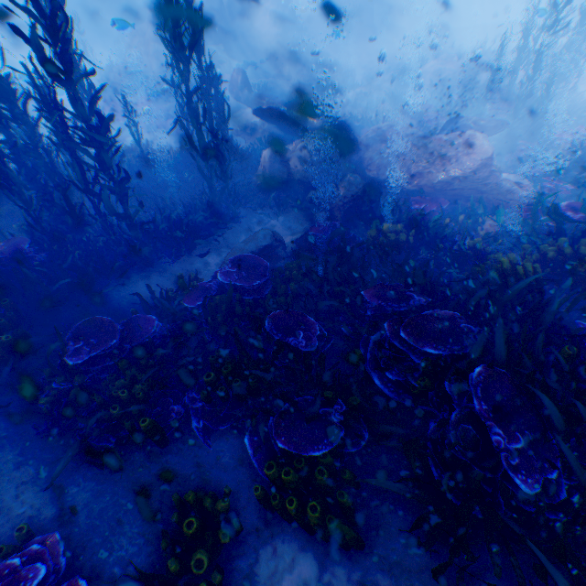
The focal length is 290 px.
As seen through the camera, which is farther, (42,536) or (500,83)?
(500,83)

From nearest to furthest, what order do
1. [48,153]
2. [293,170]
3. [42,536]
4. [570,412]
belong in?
[570,412]
[42,536]
[48,153]
[293,170]

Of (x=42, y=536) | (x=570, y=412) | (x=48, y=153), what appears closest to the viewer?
(x=570, y=412)

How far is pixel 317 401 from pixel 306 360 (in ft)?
2.66

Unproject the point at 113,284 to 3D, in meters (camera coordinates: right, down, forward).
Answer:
(-4.58, -0.22, 7.46)

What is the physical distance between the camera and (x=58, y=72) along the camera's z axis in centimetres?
500

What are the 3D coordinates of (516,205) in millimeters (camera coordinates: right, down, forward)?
(6835, -2670, 8945)

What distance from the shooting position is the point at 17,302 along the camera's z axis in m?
6.42

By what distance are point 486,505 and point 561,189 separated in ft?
39.4

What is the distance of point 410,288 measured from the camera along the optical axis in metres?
5.36

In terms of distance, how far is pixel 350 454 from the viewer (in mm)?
3895

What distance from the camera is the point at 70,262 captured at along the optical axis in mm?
7223

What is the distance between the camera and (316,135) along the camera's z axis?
10945mm

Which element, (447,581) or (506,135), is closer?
(447,581)

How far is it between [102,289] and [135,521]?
5.38 metres

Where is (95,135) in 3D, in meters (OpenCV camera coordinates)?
(-3.86, -3.08, 5.74)

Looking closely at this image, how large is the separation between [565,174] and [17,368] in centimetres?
1756

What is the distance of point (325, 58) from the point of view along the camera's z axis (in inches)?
1527

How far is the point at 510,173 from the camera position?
12.6m

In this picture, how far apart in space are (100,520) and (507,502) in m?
4.54

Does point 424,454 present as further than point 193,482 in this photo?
No

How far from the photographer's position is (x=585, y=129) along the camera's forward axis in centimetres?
1174

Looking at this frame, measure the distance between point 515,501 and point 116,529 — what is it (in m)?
4.41
